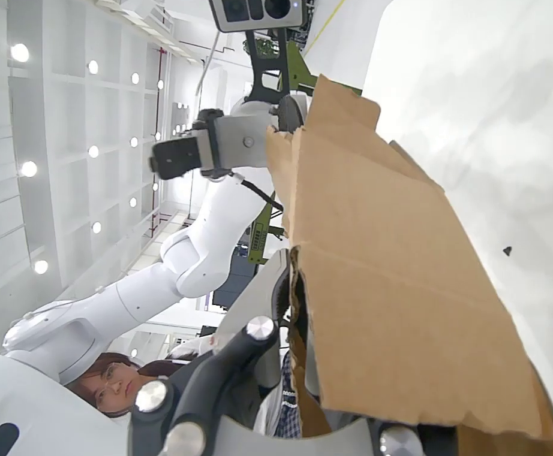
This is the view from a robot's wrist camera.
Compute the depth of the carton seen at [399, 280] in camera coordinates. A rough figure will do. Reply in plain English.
The photo places the carton seen at [399, 280] at a depth of 8 centimeters.
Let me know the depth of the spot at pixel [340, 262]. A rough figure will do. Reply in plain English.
Along the camera's viewing axis, the spot at pixel [340, 262] is 7 centimeters out.
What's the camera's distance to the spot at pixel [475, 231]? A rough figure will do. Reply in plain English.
The distance between the camera and the spot at pixel [475, 231] comes out to 24 centimeters.
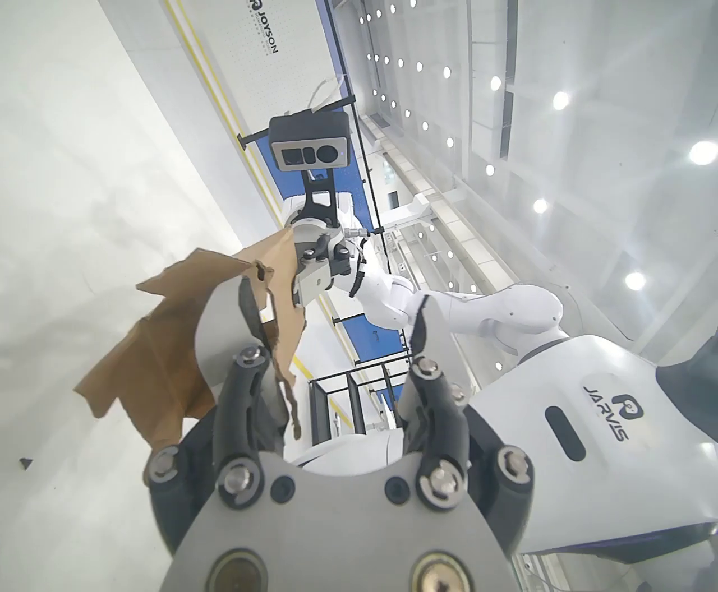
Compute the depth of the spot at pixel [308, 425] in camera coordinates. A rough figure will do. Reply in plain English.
The photo places the spot at pixel [308, 425] at a depth of 228 centimeters.
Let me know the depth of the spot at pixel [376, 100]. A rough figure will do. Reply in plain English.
Along the camera's viewing axis, the spot at pixel [376, 100] is 690 centimeters out.
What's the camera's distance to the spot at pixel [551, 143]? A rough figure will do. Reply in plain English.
The distance between the camera and the spot at pixel [551, 143] comes out to 348 centimeters.
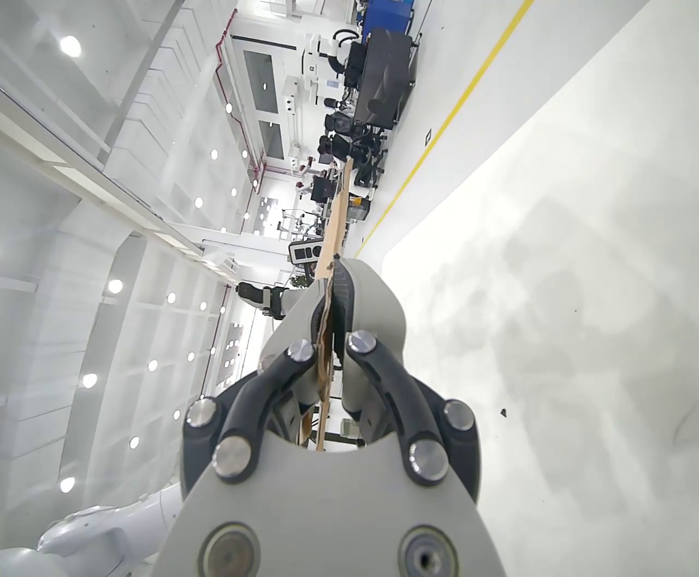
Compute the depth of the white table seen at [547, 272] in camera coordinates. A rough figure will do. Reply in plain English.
The photo places the white table seen at [547, 272] at a depth of 23 centimeters.
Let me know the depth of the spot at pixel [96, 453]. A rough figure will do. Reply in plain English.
Along the camera's viewing axis, the spot at pixel [96, 453] is 331 centimeters out.
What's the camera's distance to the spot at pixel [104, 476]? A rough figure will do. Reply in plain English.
The distance between the camera and the spot at pixel [104, 476] comes out to 341 centimeters.
